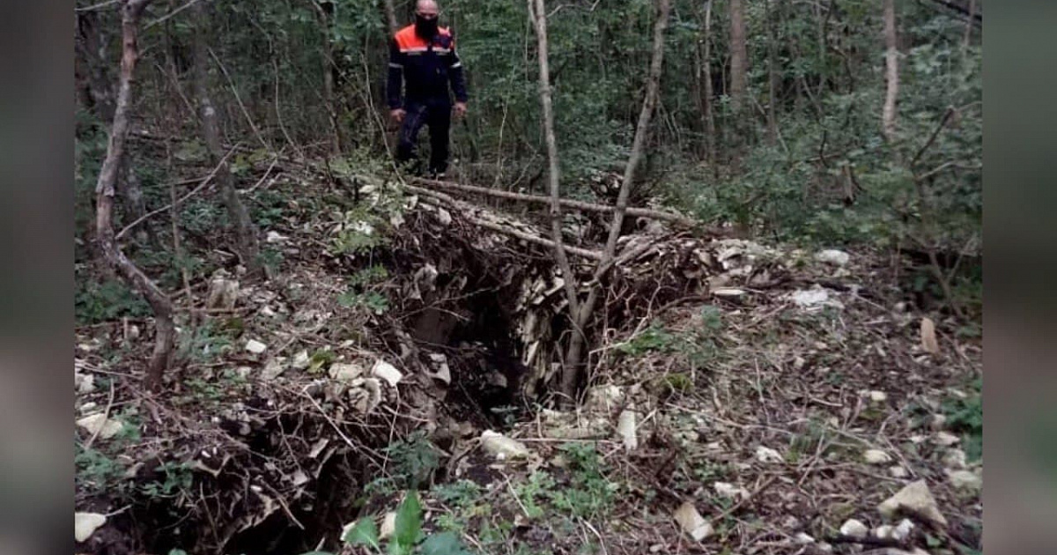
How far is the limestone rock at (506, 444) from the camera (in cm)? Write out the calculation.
Edge pixels: (479, 436), (526, 458)
Actual span ≈ 18.4 cm
Span in the image = √((526 − 479)² + (458 − 436)²) = 52 px
Focal length ≈ 740 px
Depth = focal length × actual span / span in the image = 740 × 18.4 / 52 = 261.8 cm
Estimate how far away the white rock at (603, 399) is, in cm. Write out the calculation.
Edge pixels: (587, 398), (624, 398)
Actual span ≈ 13.4 cm
Span in the image = 624 − 587 = 37 px
Depth = focal length × actual span / span in the image = 740 × 13.4 / 37 = 268.0 cm
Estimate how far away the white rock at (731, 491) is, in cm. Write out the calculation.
Edge pixels: (713, 486), (750, 495)
Actual span ≈ 11.4 cm
Span in the image = √((750 − 713)² + (495 − 486)²) = 38 px
Depth = focal length × actual span / span in the image = 740 × 11.4 / 38 = 222.0 cm
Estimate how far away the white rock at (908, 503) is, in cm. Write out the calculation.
Edge pixels: (877, 508), (939, 508)
Actual span ≈ 16.6 cm
Span in the image = 939 − 877 = 62 px
Depth = focal length × actual span / span in the image = 740 × 16.6 / 62 = 198.1 cm
